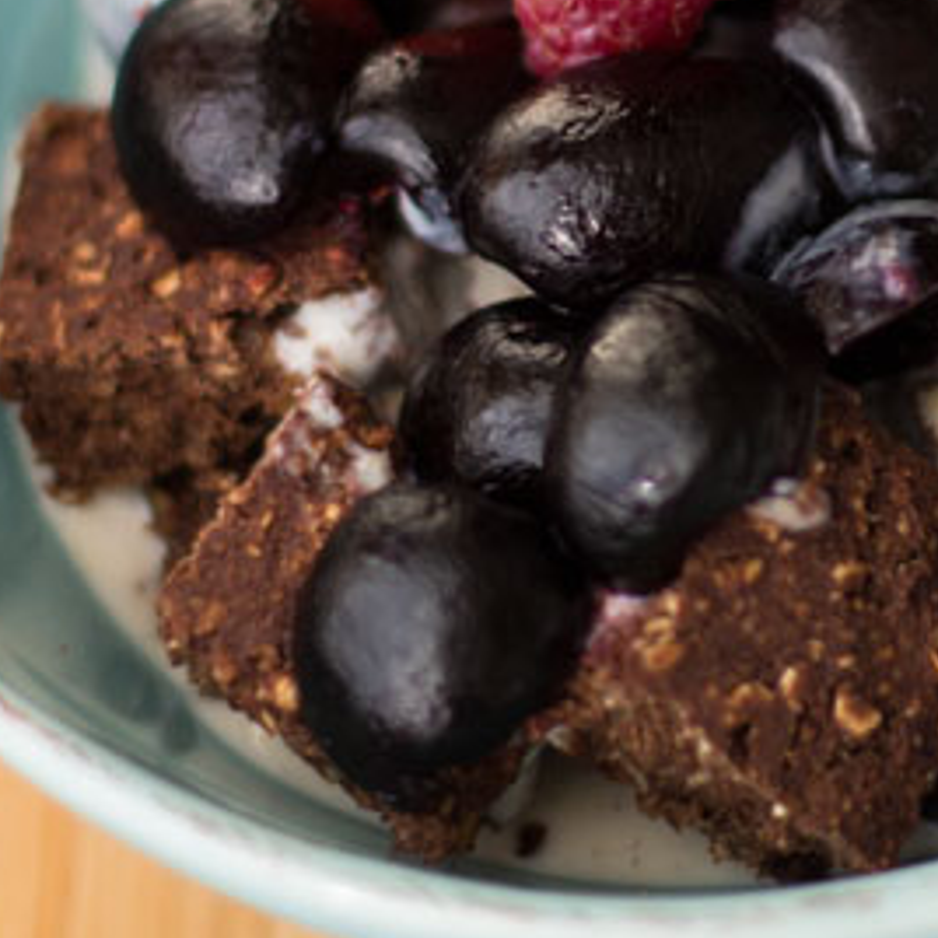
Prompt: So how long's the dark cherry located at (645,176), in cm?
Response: About 2.9 centimetres.

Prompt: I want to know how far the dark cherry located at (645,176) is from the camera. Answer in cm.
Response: About 30.2 centimetres.

